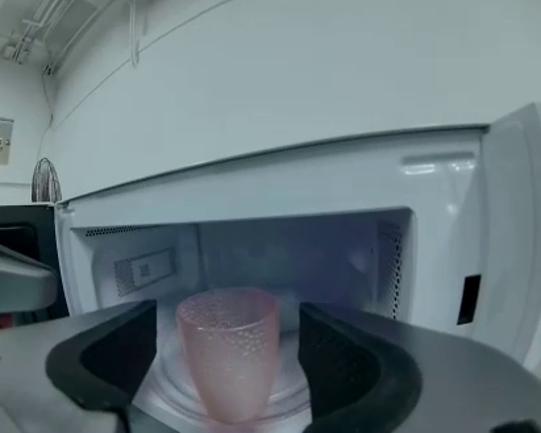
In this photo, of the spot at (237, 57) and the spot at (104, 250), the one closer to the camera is the spot at (104, 250).
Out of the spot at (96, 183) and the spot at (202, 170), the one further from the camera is the spot at (96, 183).
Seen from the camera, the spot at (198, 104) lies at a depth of 77.3 centimetres.
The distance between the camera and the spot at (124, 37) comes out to 85.4 centimetres.
